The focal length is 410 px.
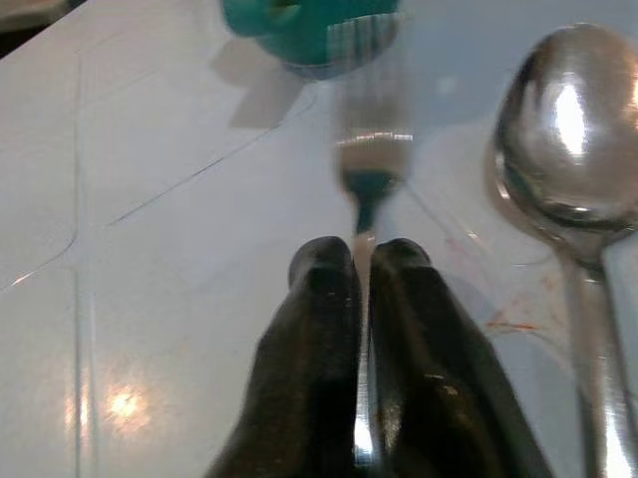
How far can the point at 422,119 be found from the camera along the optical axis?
5.35 inches

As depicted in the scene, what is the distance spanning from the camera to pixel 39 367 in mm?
109

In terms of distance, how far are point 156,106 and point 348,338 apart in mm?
167

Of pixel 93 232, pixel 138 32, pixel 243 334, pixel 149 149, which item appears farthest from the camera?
pixel 138 32

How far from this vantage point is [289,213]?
0.402 feet

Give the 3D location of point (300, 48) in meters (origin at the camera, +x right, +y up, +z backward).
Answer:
(-0.007, 0.072, -0.158)

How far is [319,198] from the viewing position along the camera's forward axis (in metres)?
0.124

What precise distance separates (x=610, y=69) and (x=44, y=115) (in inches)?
9.83

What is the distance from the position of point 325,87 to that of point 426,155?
0.060m

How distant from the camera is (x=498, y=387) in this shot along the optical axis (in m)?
0.065

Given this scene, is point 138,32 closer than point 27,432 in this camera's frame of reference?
No

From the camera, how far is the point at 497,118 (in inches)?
5.05

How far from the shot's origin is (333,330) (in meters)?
0.066

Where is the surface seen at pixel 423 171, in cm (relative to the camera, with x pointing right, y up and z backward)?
(3.1, 1.8, -12.1)

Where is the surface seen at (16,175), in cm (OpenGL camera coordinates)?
(-13.4, 2.5, -17.9)

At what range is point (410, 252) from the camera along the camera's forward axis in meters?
0.098

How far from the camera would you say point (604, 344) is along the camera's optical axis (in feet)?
0.264

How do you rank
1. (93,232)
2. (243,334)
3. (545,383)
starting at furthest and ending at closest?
(93,232) > (243,334) > (545,383)

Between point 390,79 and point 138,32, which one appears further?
point 138,32

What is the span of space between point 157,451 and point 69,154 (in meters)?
0.145

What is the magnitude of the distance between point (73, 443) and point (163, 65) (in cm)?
19.1

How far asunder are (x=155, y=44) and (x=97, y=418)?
8.84 inches

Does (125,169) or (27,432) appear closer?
(27,432)
